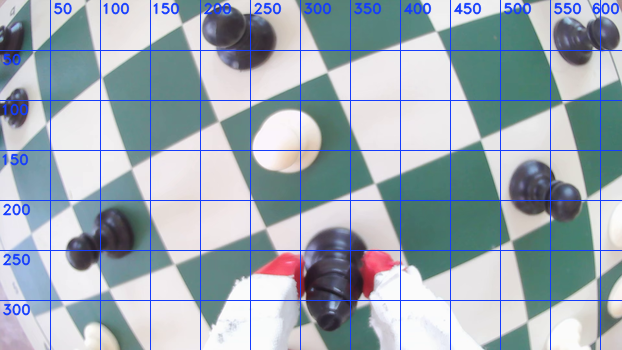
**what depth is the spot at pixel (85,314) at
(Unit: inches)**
about 5.4 in

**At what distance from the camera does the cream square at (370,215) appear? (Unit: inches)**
about 4.9 in

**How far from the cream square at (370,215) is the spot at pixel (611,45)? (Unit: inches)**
about 3.9 in

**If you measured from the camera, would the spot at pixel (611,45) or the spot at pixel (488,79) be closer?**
the spot at pixel (611,45)

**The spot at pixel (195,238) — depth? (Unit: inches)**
about 5.0 in

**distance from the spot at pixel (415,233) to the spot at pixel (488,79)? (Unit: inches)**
about 2.2 in

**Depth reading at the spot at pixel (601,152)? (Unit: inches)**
about 4.5 in

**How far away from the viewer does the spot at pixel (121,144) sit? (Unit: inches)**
about 4.9 in

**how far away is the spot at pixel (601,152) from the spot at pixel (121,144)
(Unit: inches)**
about 6.9 in

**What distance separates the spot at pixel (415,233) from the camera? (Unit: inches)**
about 4.9 in

